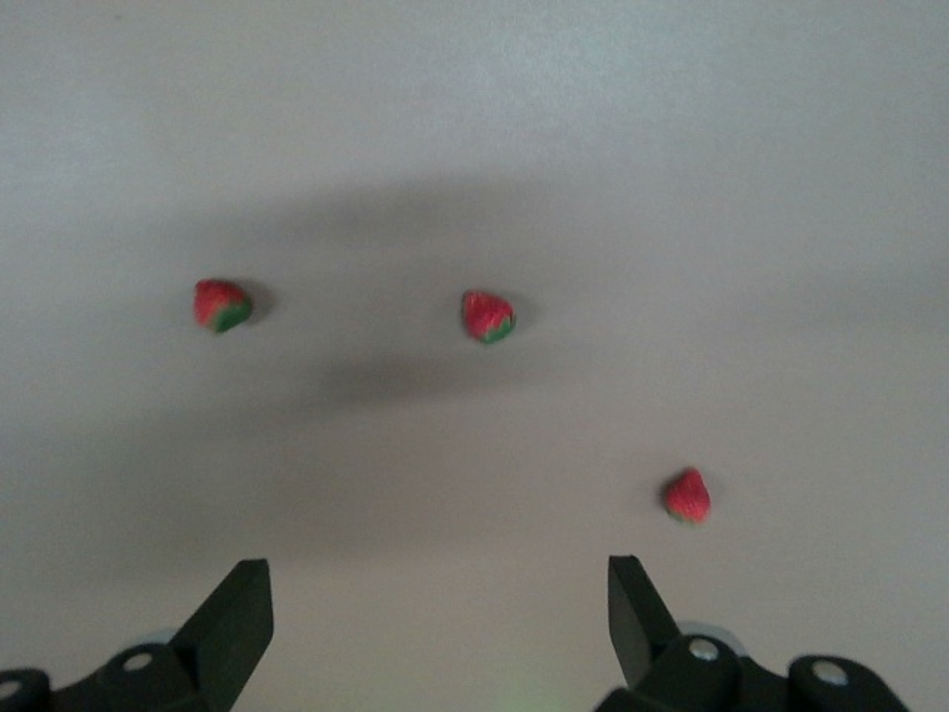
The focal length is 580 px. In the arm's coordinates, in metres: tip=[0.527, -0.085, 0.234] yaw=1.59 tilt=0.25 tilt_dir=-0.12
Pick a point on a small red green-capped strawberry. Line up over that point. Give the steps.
Small red green-capped strawberry: at (223, 304)
Spot straight below the gripper: (469, 328)
Offset right in the picture ≈ -0.157 m
Offset up in the picture ≈ 0.020 m
Picture right, in the arm's axes = (cos(yaw), sin(yaw)) = (cos(1.59), sin(1.59)) = (-0.019, 1.000)
Picture up, in the arm's axes = (-sin(yaw), cos(yaw)) = (-1.000, -0.019)
Move = offset right * picture right + offset up * picture up = -0.157 * (-0.019, 1.000) + 0.020 * (-1.000, -0.019) = (-0.017, -0.157) m
Target = tip + move = (0.527, -0.085) + (-0.017, -0.157) = (0.510, -0.242) m
Distance to move = sqrt((-0.017)^2 + (-0.157)^2) = 0.158 m
Already lined up (within 0.02 m)? 0.158 >= 0.02, so no
